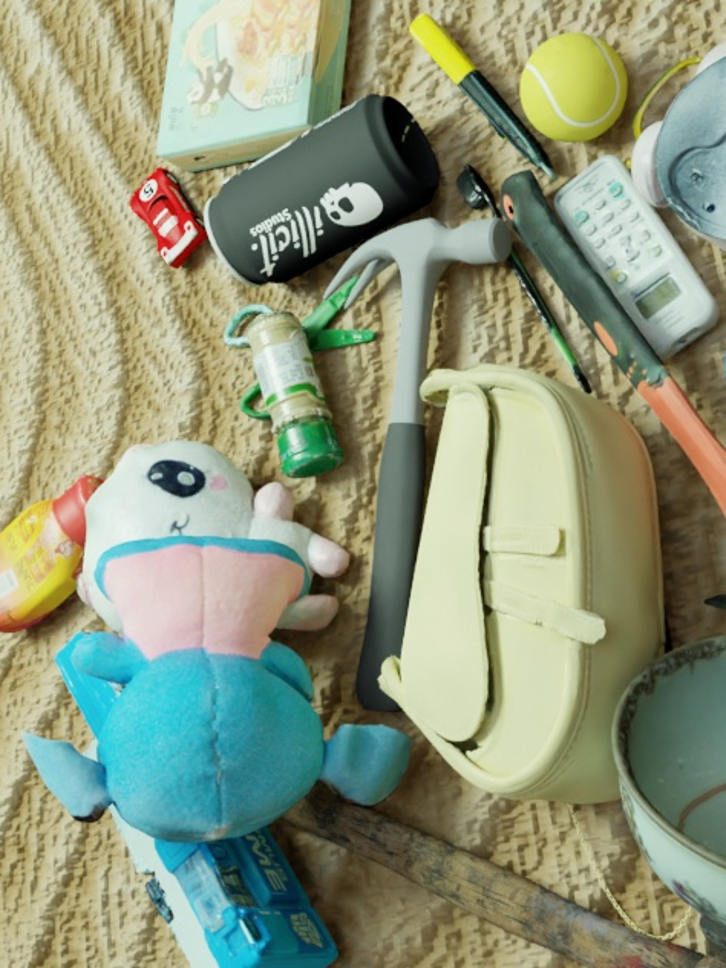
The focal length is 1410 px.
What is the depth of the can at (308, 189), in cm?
93.9
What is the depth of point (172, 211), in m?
1.04
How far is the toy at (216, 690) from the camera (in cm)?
81.1
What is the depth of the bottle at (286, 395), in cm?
93.1
